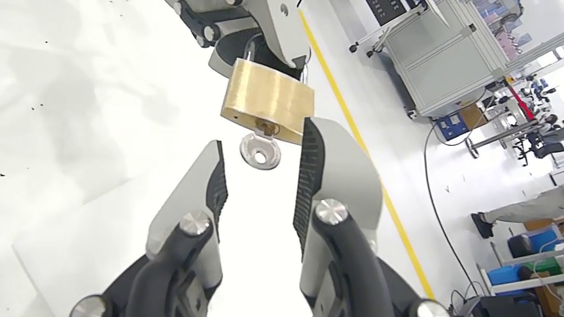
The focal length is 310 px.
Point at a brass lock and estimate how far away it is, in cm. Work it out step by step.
Position in the image: (264, 99)
Edges: (258, 132), (280, 71)
Span in pixels = √((280 - 258)² + (132 - 71)²) = 65 px
Real span ≈ 3.2 cm
Distance from the camera = focal length · real span / span in pixels = 310 · 3.2 / 65 = 15.3 cm
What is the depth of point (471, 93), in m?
2.75
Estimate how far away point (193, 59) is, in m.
0.47
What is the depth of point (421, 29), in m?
2.87
